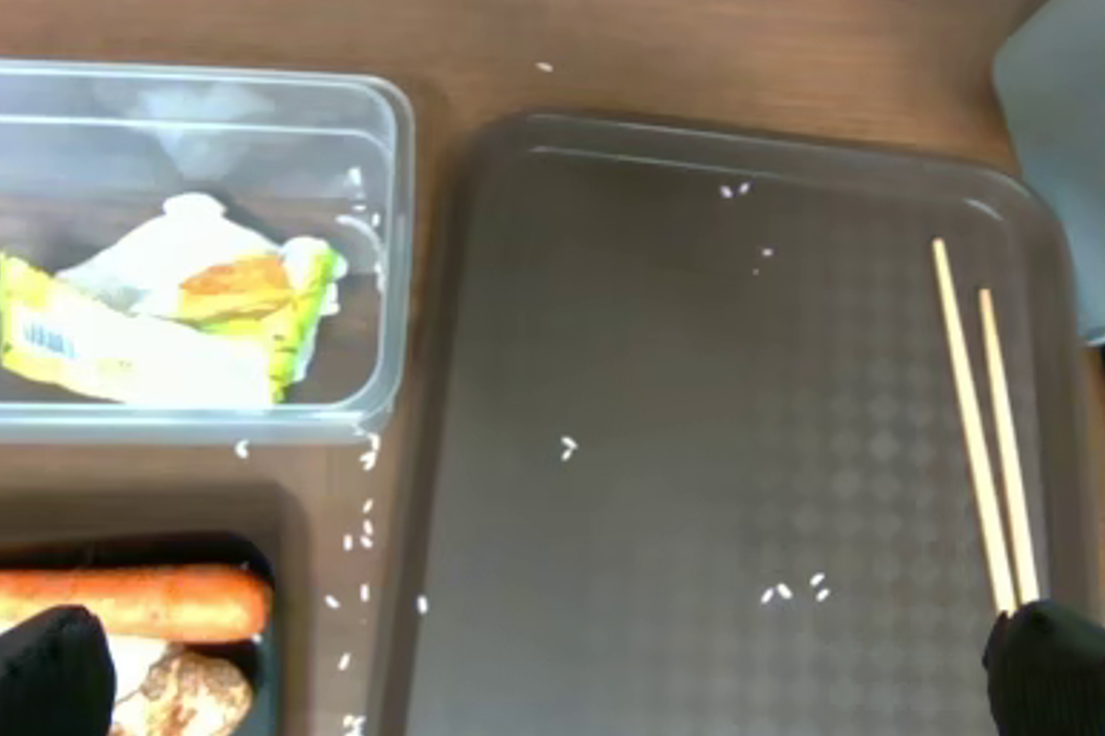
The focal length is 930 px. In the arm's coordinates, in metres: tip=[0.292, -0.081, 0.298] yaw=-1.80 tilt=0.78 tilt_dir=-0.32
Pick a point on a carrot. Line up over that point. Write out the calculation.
Carrot: at (184, 605)
Where the gripper would land: (479, 640)
Offset right in the image ≈ -0.113 m
Offset up in the image ≈ 0.011 m
Image right, in the arm's axes = (cos(yaw), sin(yaw)) = (cos(-1.80), sin(-1.80)) = (-0.227, -0.974)
Image up, in the arm's axes = (-sin(yaw), cos(yaw)) = (0.974, -0.227)
Move = offset right · image right + offset up · image up = -0.113 · (-0.227, -0.974) + 0.011 · (0.974, -0.227) = (0.036, 0.108) m
New position = tip + move = (0.292, -0.081) + (0.036, 0.108) = (0.328, 0.027) m
Length of the move = √(0.036² + 0.108²) = 0.114 m
Lined up before moving (within 0.02 m)? 0.114 ≥ 0.02, so no
